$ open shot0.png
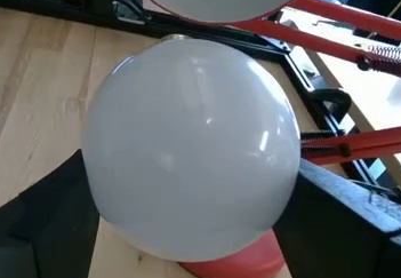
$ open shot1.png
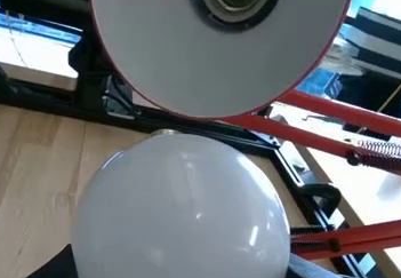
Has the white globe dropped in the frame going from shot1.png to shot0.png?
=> No.
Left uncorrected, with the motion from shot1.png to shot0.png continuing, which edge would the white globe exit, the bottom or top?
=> Top.
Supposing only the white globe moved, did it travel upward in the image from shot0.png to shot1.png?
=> No.
